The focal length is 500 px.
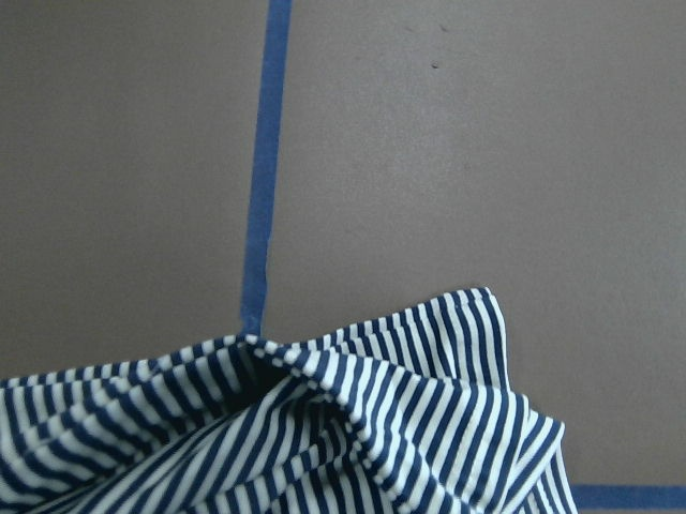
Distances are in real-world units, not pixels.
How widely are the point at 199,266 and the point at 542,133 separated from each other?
0.560ft

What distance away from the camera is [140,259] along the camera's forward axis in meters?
0.188

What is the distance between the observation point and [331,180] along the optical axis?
0.690 feet

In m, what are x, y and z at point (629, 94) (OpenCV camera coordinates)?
(0.147, -0.083, 0.255)

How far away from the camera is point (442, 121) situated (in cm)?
22.8

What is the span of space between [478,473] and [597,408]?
0.220 feet

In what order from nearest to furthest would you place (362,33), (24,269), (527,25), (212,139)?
(24,269) < (212,139) < (362,33) < (527,25)

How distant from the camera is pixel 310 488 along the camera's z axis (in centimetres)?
18.1

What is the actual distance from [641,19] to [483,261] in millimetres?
171

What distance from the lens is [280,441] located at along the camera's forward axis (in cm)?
17.6

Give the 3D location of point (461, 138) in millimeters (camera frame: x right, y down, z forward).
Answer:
(54, -54, 229)

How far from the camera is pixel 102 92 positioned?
0.198 metres

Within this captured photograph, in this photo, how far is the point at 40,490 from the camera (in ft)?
0.535

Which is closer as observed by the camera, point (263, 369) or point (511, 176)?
point (263, 369)

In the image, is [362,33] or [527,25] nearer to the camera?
[362,33]

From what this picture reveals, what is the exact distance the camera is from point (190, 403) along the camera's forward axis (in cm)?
17.6

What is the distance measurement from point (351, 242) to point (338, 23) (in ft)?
0.338

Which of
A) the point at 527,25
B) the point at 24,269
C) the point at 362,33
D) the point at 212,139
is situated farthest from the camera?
the point at 527,25

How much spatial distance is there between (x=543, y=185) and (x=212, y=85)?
0.511ft

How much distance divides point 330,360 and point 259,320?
3.2 cm

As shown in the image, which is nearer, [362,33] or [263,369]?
[263,369]

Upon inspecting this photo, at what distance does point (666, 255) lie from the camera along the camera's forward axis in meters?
0.240

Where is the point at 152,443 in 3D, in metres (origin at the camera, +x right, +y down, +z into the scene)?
(-0.067, 0.066, 0.173)
